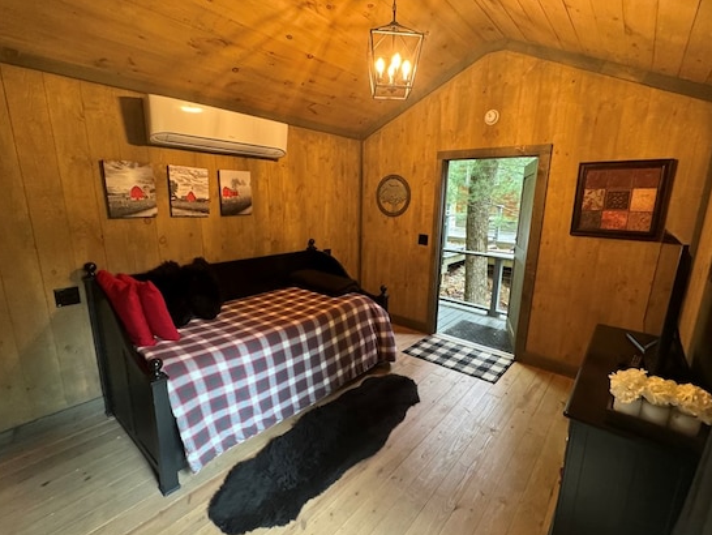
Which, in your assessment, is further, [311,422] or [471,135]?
[471,135]

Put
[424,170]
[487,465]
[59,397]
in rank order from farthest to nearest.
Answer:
[424,170] → [59,397] → [487,465]

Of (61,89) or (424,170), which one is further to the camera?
(424,170)

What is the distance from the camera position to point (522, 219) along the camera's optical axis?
333 centimetres

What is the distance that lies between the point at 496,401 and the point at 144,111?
127 inches

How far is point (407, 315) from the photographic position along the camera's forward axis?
398 centimetres

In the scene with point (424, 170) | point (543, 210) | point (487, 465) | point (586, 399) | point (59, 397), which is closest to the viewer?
point (586, 399)

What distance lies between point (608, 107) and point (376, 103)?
6.46ft

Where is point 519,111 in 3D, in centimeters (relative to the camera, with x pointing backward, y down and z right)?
(-283, -133, 141)

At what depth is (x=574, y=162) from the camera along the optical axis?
262cm

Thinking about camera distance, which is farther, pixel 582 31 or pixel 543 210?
pixel 543 210

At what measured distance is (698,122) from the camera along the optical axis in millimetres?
2104

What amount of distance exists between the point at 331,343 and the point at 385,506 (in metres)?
1.11

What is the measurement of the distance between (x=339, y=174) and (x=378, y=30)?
223 centimetres

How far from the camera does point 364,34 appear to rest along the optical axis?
2404mm

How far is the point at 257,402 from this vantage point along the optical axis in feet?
6.99

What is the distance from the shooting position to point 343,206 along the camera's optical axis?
4.00m

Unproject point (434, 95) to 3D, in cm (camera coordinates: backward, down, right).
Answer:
(-333, -169, 79)

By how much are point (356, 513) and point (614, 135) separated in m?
3.01

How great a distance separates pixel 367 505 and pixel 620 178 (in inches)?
109

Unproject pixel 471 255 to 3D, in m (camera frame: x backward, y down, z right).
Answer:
(-4.77, -0.18, 1.67)

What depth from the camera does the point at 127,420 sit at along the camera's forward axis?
225 cm

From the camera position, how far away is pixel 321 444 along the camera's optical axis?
2.11 metres
